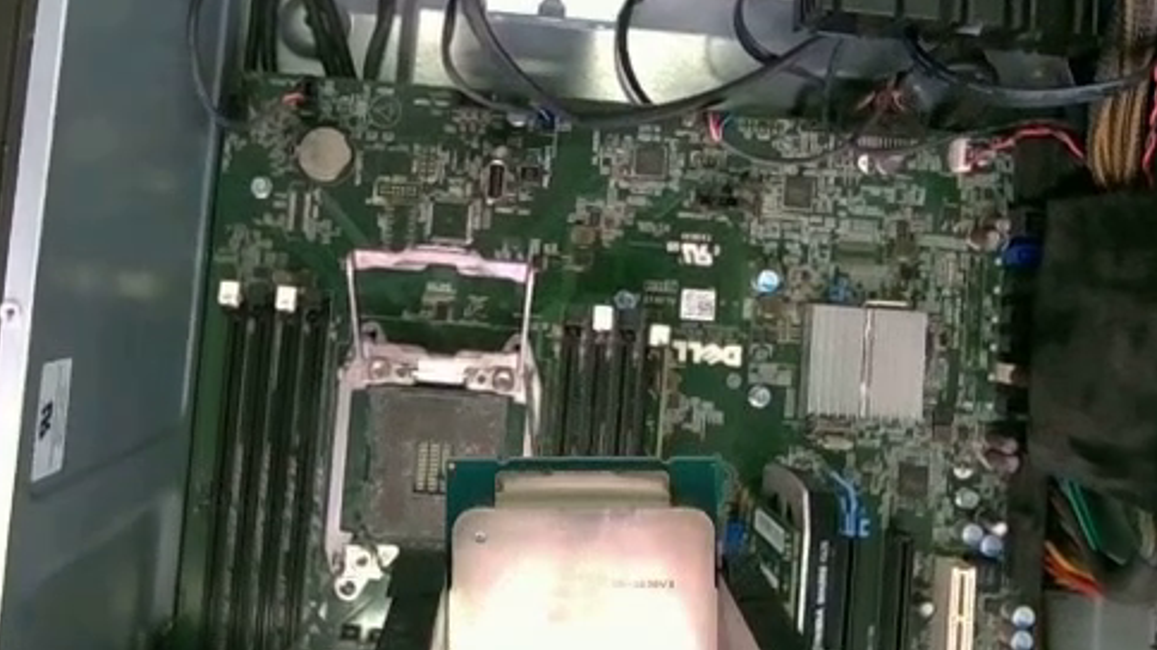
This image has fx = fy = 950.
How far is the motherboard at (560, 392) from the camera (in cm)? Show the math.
Real span ~ 30.2 cm
Edges: (199, 383), (995, 405)
Span in the image = sqrt((995 - 199)**2 + (405 - 383)**2) = 796 px
Distance from the camera = focal length * real span / span in the image = 950 * 30.2 / 796 = 36.0 cm
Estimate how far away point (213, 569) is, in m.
0.349
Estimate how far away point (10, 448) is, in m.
0.206
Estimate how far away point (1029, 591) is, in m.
0.345
